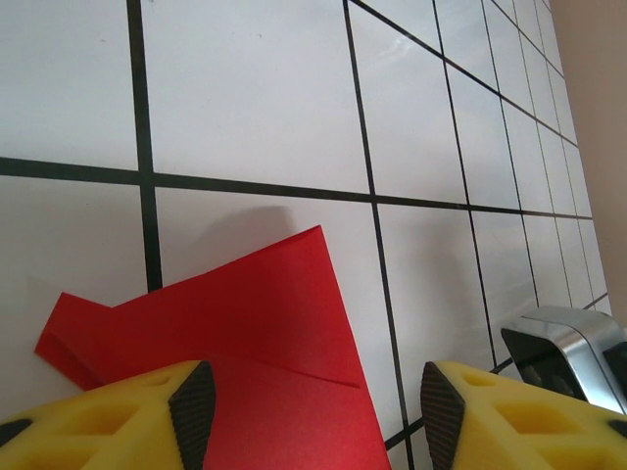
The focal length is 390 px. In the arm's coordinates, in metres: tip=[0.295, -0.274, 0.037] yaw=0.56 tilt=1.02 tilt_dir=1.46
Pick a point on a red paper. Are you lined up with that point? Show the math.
Red paper: at (255, 333)
Where the gripper would land, going straight down: (254, 372)
Error right in the image ≈ 0.000 m
Error up in the image ≈ 0.012 m
Image right, in the arm's axes = (cos(yaw), sin(yaw)) = (cos(0.56), sin(0.56)) = (0.847, 0.531)
Image up, in the arm's axes = (-sin(yaw), cos(yaw)) = (-0.531, 0.847)
Move = error right * image right + error up * image up = 0.000 * (0.847, 0.531) + 0.012 * (-0.531, 0.847) = (-0.006, 0.010) m
Goal = tip + move = (0.295, -0.274) + (-0.006, 0.010) = (0.289, -0.264) m
Length of the move = sqrt((-0.006)^2 + 0.010^2) = 0.012 m
Lined up (within 0.02 m)? 0.012 < 0.02, so yes
